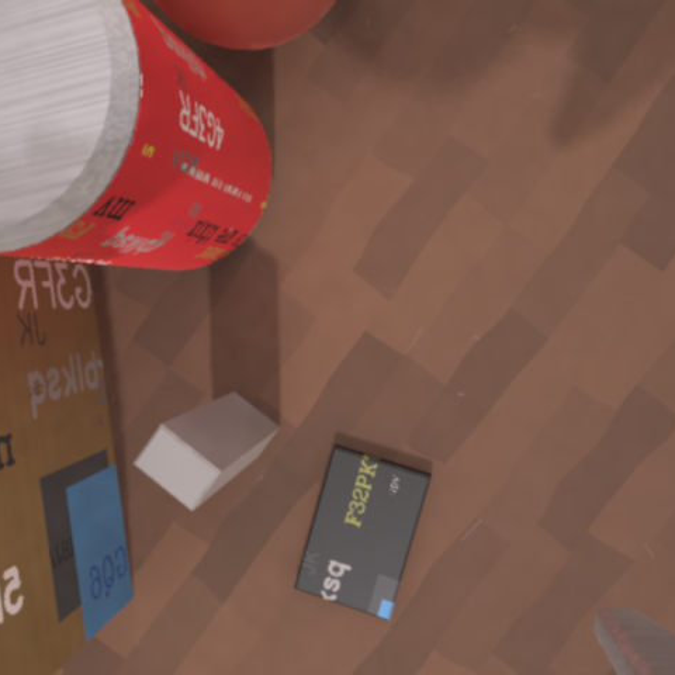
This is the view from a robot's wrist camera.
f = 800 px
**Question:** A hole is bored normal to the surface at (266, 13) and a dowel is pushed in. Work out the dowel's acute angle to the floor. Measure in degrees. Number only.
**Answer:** 23

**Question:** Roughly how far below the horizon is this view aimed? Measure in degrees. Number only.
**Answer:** 81

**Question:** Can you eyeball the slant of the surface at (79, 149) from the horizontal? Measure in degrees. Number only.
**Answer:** 0

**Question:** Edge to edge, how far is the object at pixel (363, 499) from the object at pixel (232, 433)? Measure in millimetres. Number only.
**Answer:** 20

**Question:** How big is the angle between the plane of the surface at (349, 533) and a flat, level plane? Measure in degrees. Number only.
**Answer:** 0

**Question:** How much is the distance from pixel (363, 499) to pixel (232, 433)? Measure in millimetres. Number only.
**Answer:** 55

